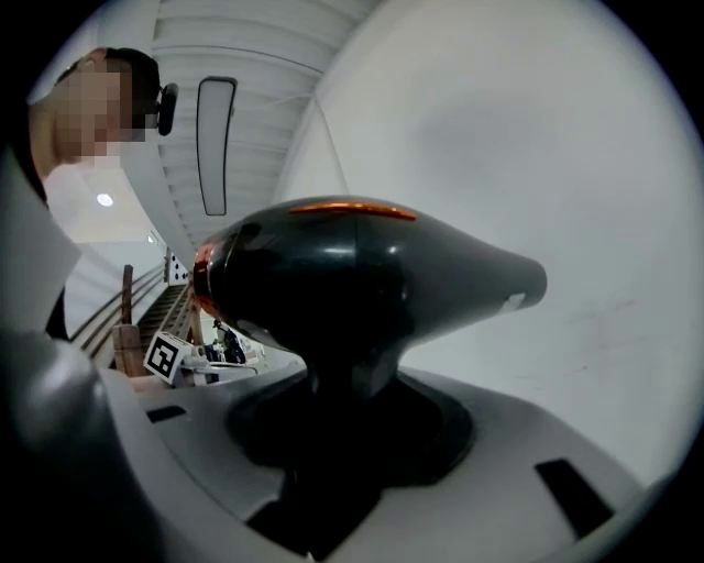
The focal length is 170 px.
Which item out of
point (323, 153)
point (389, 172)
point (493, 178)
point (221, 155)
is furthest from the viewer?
point (221, 155)

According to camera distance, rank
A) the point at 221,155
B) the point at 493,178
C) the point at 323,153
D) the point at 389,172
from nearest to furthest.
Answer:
the point at 493,178 → the point at 389,172 → the point at 323,153 → the point at 221,155

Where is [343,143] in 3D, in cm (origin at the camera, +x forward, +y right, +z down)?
(53.8, -3.6, -53.6)

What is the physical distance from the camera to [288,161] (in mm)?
1149

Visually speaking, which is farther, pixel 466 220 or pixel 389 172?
pixel 389 172

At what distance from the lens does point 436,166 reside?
0.290 m

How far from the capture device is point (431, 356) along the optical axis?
342 mm

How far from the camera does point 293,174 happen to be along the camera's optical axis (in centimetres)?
104.8

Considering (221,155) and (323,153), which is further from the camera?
(221,155)

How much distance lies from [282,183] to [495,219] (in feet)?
5.261

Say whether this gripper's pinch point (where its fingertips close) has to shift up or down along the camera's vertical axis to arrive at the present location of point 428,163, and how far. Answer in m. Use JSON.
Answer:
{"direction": "up", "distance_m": 0.312}

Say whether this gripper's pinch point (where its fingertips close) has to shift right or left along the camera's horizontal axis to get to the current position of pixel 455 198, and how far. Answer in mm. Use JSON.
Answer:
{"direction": "right", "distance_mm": 205}

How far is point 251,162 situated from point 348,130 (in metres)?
1.219

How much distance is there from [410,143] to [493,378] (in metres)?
0.542

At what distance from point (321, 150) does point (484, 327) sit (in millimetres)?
931

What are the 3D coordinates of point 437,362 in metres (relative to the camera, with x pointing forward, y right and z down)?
(0.330, 0.189, 0.183)

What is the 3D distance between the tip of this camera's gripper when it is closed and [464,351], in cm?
30.0

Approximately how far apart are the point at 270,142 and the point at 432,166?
1475 millimetres

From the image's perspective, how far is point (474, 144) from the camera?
0.217 meters

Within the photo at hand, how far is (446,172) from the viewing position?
0.276 metres

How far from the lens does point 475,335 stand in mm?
263

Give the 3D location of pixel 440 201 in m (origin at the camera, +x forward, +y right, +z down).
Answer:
(0.298, 0.178, -0.162)

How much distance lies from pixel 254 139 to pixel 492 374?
1.851 m

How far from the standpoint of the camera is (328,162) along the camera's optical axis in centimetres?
64.1

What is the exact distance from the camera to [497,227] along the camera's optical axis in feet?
0.721

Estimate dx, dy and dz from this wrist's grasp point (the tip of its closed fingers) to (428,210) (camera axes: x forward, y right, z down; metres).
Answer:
(0.216, 0.168, -0.204)

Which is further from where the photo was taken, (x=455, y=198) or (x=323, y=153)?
(x=323, y=153)
